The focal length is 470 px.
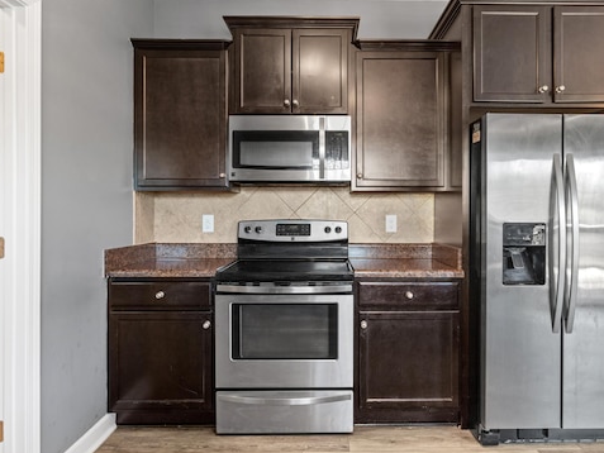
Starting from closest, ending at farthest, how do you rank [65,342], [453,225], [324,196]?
[65,342], [453,225], [324,196]

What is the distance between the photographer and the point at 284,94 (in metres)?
2.96

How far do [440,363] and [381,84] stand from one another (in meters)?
1.72

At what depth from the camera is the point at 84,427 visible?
2441 mm

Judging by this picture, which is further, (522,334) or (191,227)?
(191,227)

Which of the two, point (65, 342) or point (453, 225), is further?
point (453, 225)

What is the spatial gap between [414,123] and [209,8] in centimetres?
172

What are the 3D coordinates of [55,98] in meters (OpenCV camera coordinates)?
(-1.09, -0.57, 2.16)

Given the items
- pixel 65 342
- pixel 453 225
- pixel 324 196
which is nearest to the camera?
pixel 65 342

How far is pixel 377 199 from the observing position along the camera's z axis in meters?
3.32

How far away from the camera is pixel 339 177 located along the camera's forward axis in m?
2.95

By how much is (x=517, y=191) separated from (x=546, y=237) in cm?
28

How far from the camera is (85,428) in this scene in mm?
2455

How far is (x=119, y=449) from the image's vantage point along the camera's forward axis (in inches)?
98.8

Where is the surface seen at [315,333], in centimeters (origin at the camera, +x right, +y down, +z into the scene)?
(8, 59, 261)

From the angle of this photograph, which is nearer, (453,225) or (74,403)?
(74,403)

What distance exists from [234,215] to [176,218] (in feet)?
1.36

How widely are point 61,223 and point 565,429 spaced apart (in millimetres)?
2727

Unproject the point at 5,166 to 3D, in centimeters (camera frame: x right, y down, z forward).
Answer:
(-116, -24, 192)

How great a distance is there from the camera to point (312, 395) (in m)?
2.58

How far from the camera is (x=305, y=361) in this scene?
259 cm

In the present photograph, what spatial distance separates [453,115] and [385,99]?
0.44 metres

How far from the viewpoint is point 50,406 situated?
2.13 metres
